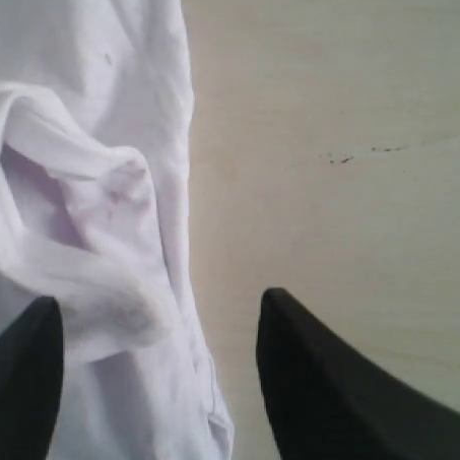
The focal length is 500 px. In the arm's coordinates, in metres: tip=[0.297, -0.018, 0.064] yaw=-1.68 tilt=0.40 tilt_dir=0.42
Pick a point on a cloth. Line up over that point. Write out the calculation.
Cloth: pixel (11, 159)
Spot straight below the gripper: (195, 284)
Error right in the image ≈ -0.061 m
Error up in the image ≈ 0.044 m
Image right, in the arm's axes = (cos(yaw), sin(yaw)) = (cos(-1.68), sin(-1.68)) = (-0.109, -0.994)
Image up, in the arm's axes = (-sin(yaw), cos(yaw)) = (0.994, -0.109)
Move = error right * image right + error up * image up = -0.061 * (-0.109, -0.994) + 0.044 * (0.994, -0.109) = (0.050, 0.056) m
New position = tip + move = (0.297, -0.018) + (0.050, 0.056) = (0.347, 0.038) m
Length of the move = sqrt(0.050^2 + 0.056^2) = 0.075 m
Already lined up (within 0.02 m)? 0.075 >= 0.02, so no
